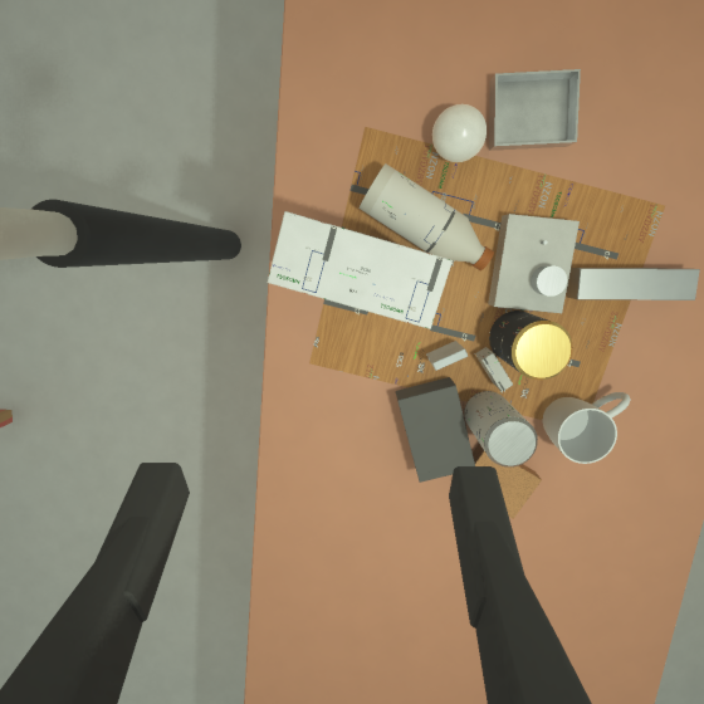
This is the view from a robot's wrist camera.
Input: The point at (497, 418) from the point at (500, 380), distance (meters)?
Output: 0.078
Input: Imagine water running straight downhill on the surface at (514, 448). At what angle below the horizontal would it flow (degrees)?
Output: 0
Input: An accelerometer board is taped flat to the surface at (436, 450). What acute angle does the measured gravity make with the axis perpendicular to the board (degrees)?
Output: 0
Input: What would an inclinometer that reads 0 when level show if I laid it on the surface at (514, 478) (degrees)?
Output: 0
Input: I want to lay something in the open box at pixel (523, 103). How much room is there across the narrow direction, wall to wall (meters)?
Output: 0.079
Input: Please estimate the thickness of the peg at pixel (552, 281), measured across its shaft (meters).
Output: 0.039
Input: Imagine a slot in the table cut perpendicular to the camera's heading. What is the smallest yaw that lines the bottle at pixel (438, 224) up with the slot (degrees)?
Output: 32
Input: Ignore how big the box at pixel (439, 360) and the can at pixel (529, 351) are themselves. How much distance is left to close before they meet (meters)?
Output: 0.044
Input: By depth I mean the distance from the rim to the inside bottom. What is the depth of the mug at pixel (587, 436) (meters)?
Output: 0.066
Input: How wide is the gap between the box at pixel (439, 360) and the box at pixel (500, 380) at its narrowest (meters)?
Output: 0.025
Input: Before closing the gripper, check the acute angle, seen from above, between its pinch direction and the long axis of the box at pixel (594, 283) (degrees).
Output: 0
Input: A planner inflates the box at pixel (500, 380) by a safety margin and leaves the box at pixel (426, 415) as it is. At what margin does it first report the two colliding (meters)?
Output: 0.048
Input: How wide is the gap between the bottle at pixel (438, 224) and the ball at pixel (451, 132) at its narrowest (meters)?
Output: 0.045
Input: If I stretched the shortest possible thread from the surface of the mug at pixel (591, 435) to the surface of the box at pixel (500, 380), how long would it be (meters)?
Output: 0.075
